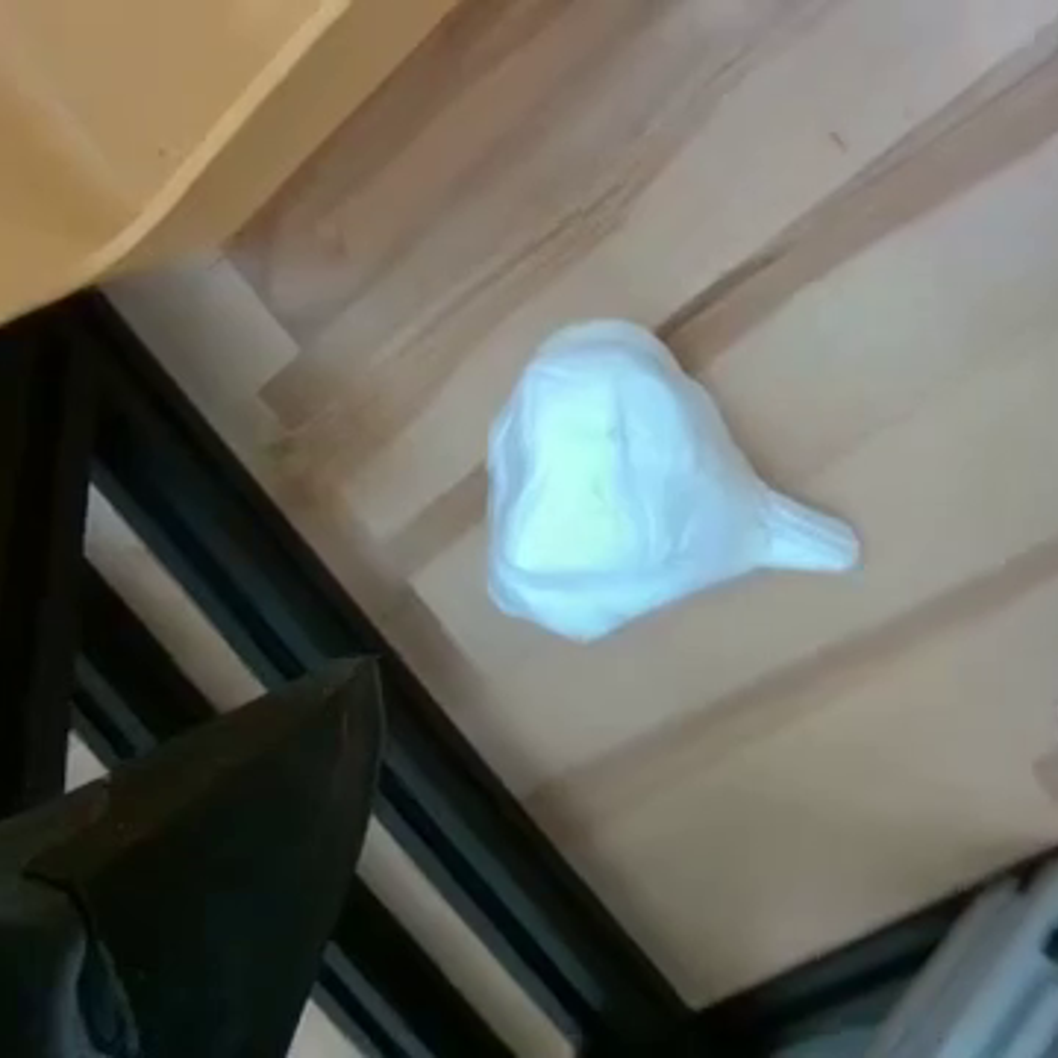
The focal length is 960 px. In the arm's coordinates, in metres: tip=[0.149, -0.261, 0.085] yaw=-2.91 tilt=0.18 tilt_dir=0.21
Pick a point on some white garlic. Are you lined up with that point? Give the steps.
White garlic: pixel (627, 483)
Spot straight below the gripper: (773, 471)
Gap right in the image ≈ -0.027 m
Gap up in the image ≈ 0.004 m
Image right, in the arm's axes = (cos(yaw), sin(yaw)) = (cos(-2.91), sin(-2.91)) = (-0.973, -0.230)
Image up, in the arm's axes = (-sin(yaw), cos(yaw)) = (0.230, -0.973)
Move = gap right × image right + gap up × image up = -0.027 × (-0.973, -0.230) + 0.004 × (0.230, -0.973) = (0.027, 0.002) m
New position = tip + move = (0.149, -0.261) + (0.027, 0.002) = (0.176, -0.259) m
Length of the move = √(0.027² + 0.002²) = 0.027 m
Lined up (within 0.02 m)? 0.027 ≥ 0.02, so no
